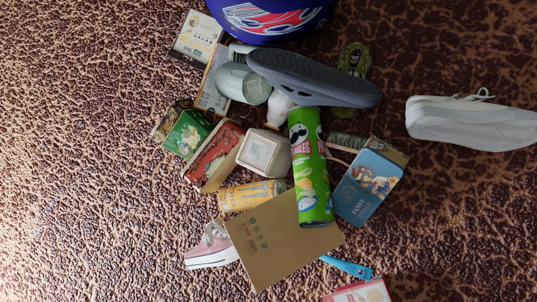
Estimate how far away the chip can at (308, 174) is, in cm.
75.8
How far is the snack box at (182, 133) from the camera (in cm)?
88.1
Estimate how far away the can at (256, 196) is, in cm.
83.2
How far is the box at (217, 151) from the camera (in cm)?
85.1
